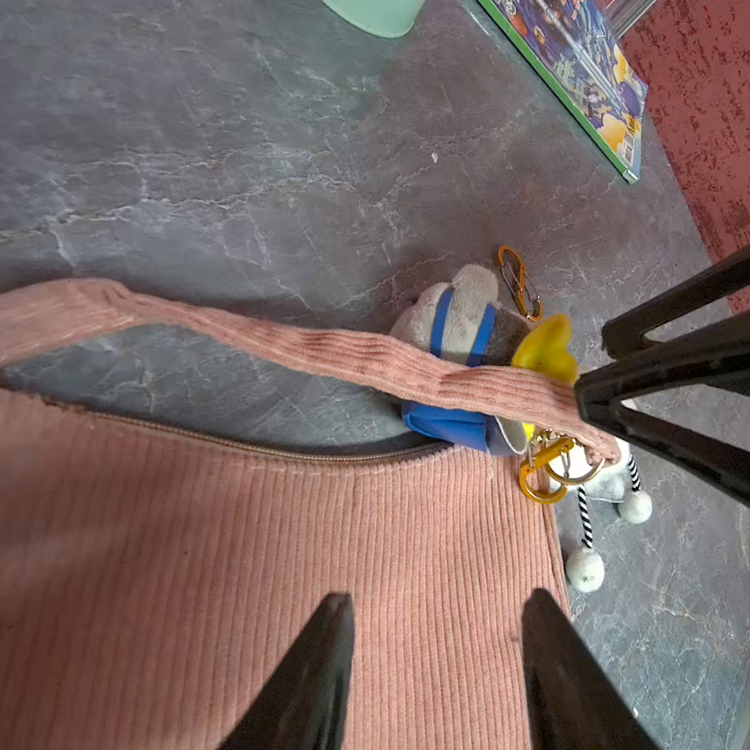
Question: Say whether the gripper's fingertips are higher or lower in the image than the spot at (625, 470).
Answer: lower

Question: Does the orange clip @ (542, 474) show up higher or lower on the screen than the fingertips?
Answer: higher

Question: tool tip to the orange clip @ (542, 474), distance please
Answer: approximately 13.6 centimeters

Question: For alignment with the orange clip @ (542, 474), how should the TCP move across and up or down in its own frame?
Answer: right by 5.5 centimeters, down by 5.6 centimeters

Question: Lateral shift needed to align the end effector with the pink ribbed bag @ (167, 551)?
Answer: left by 8.3 centimeters

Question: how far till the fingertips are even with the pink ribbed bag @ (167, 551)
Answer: approximately 3.1 centimeters

